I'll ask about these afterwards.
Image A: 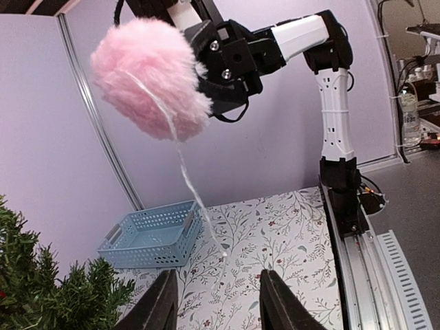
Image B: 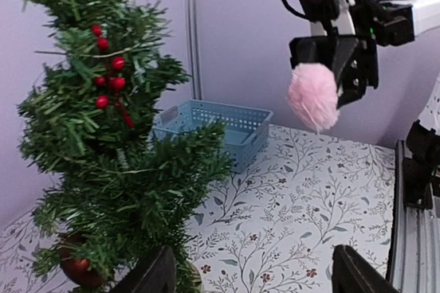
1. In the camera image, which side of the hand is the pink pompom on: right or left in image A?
left
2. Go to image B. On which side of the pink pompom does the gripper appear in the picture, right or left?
left
